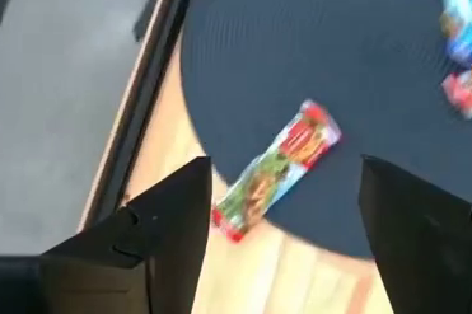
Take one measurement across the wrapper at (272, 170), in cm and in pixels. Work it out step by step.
Actual span ~ 3.6 cm
Opposite edges: (258, 157), (291, 186)
Span in the image = sqrt((291 - 258)**2 + (186 - 157)**2) = 44 px
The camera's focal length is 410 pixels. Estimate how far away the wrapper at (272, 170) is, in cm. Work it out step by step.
Depth = focal length * actual span / span in the image = 410 * 3.6 / 44 = 33.5 cm
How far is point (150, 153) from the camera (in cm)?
40.5
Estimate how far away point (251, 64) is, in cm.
39.0
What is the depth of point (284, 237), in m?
0.35
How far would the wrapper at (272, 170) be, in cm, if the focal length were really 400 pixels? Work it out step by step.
Depth = focal length * actual span / span in the image = 400 * 3.6 / 44 = 32.7 cm
